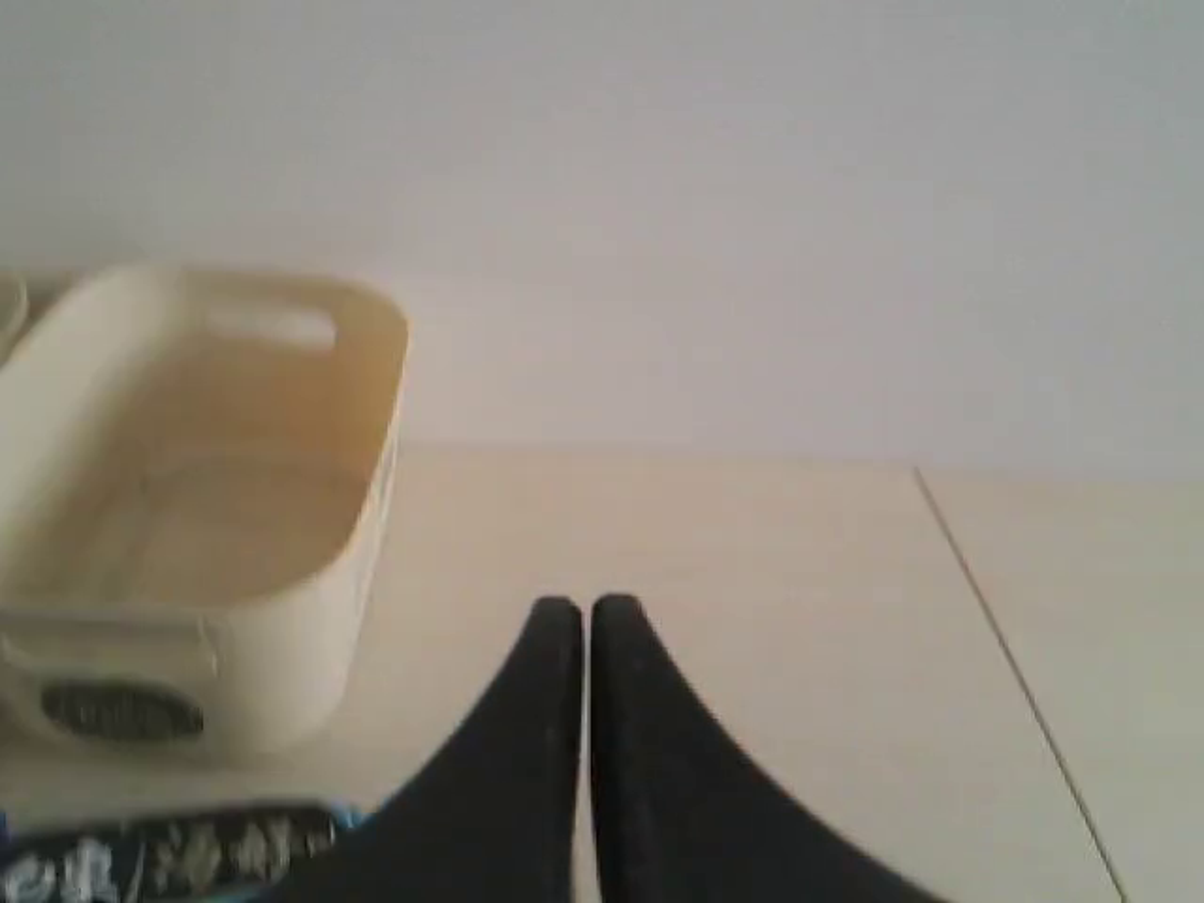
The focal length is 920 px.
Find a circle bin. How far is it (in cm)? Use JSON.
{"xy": [198, 418], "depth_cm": 58.6}
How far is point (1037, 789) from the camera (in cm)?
49.4
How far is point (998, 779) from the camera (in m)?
0.495
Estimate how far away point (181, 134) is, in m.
0.477
